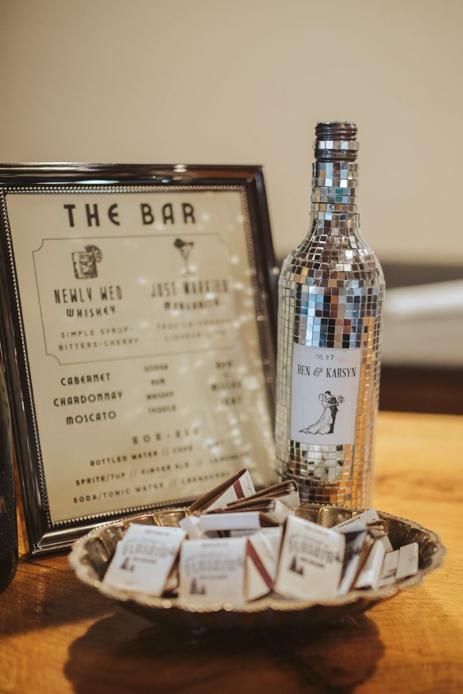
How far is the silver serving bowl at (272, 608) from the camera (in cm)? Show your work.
Endpoints: (68, 563), (442, 563)
Physical span ≈ 27.6 cm
Span in pixels = 442 - 68 = 374 px
Focal length ≈ 630 px
Distance = focal length × physical span / span in pixels = 630 × 27.6 / 374 = 46.5 cm
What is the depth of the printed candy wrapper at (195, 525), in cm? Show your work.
Endpoints: (188, 515), (215, 538)
Physical span ≈ 2.9 cm
Span in pixels = √((215 - 188)² + (538 - 515)²) = 35 px
Distance = focal length × physical span / span in pixels = 630 × 2.9 / 35 = 52.2 cm
